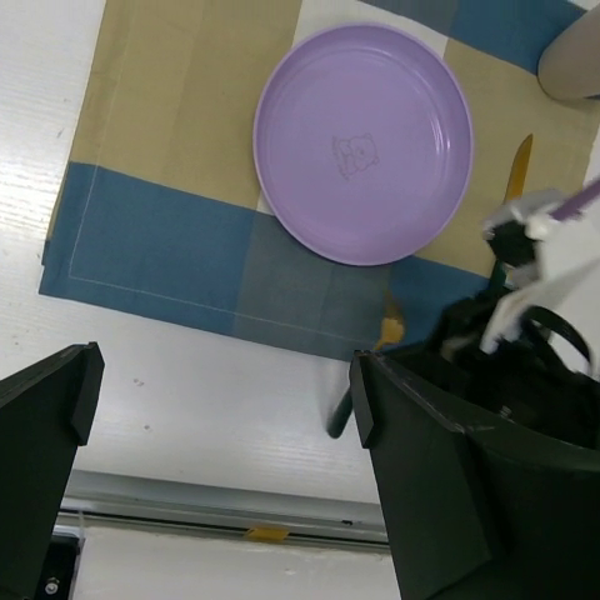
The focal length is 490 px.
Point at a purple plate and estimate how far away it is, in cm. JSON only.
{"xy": [363, 130], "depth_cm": 43.0}
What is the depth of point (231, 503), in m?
0.450
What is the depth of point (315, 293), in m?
0.439
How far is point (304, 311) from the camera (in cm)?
43.9
